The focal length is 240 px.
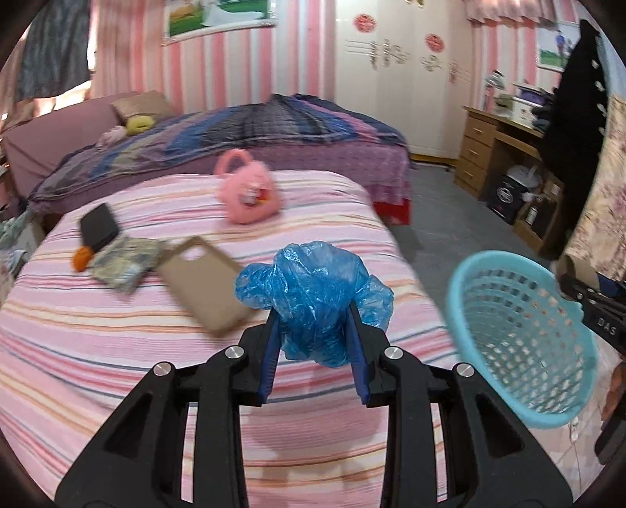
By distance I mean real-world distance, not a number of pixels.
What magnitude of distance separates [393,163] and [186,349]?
906 millimetres

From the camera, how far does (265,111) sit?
1.272 metres

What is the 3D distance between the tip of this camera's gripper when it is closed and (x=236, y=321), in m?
0.093

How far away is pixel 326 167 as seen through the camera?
0.861 metres

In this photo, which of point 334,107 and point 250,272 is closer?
point 250,272

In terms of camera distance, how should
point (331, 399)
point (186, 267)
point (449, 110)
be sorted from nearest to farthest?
point (331, 399), point (186, 267), point (449, 110)

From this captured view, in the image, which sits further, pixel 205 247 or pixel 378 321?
pixel 205 247

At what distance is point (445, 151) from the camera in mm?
2249

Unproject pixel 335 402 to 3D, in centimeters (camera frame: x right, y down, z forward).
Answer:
(1.6, 10.6, 14.1)

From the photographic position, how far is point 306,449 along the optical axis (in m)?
0.115

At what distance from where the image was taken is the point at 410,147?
2.216 meters

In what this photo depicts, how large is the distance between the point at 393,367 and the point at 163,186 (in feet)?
1.591

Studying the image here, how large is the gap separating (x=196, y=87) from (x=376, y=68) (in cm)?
193.1

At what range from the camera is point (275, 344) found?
91 mm

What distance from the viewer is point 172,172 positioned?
774mm

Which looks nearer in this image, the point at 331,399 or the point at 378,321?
the point at 378,321

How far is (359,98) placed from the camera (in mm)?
1879

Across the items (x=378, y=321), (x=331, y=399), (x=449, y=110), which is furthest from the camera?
(x=449, y=110)

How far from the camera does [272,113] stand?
1135 millimetres

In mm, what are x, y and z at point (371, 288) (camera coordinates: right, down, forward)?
(31, 21, 123)

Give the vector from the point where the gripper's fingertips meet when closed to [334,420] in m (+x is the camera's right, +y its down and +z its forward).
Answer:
(0.015, 0.080, 0.000)

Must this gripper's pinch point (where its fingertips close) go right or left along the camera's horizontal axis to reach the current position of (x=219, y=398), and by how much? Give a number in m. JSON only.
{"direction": "left", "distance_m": 0.025}

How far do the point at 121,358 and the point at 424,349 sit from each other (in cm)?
26.5

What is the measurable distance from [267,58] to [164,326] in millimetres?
2833

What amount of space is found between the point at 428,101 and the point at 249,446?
8.879 feet

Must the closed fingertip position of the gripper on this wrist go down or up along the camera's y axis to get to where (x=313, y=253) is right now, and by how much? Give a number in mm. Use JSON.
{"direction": "up", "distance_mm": 32}

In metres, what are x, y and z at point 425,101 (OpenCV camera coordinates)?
(1.136, -1.481, 1.917)
